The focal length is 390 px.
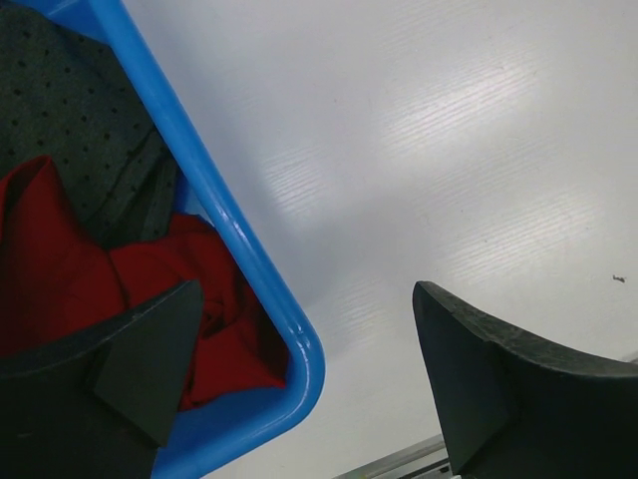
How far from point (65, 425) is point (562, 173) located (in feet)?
1.254

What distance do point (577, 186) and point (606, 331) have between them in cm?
13.6

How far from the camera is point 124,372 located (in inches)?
3.60

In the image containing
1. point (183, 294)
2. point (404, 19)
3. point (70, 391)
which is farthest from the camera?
point (404, 19)

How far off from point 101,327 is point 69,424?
0.096 feet

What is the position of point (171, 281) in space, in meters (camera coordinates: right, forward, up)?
(-0.113, 0.293, -0.028)

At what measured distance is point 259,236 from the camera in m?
0.345

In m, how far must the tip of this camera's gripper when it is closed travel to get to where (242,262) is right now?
0.079

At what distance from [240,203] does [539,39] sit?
29.0cm

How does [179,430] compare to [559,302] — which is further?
[559,302]

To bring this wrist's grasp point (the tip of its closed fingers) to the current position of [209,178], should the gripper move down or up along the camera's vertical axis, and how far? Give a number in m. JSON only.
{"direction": "up", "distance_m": 0.053}

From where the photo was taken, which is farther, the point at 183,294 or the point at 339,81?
the point at 339,81

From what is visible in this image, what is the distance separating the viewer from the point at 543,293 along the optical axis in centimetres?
34.8

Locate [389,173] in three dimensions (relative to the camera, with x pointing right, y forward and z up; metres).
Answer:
(0.058, 0.338, 0.062)

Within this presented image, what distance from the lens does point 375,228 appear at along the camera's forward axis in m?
0.343

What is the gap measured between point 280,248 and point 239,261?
12.7 cm

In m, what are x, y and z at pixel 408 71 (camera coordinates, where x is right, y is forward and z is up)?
(0.073, 0.330, 0.147)

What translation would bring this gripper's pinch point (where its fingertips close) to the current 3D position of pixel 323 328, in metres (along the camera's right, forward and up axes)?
(0.007, 0.203, -0.059)

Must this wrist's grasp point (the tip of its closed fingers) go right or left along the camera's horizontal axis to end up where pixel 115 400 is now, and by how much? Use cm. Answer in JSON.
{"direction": "left", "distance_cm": 4.1}

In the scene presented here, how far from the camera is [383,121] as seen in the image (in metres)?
0.334

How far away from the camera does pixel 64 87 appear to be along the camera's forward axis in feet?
0.967

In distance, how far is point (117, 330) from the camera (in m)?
0.093

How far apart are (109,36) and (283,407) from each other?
0.231 metres

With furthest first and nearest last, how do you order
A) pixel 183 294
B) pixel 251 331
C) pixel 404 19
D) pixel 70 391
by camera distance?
1. pixel 404 19
2. pixel 251 331
3. pixel 183 294
4. pixel 70 391

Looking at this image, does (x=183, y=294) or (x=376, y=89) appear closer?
(x=183, y=294)

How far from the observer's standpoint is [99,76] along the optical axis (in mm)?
302

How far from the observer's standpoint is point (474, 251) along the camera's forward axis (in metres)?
0.344
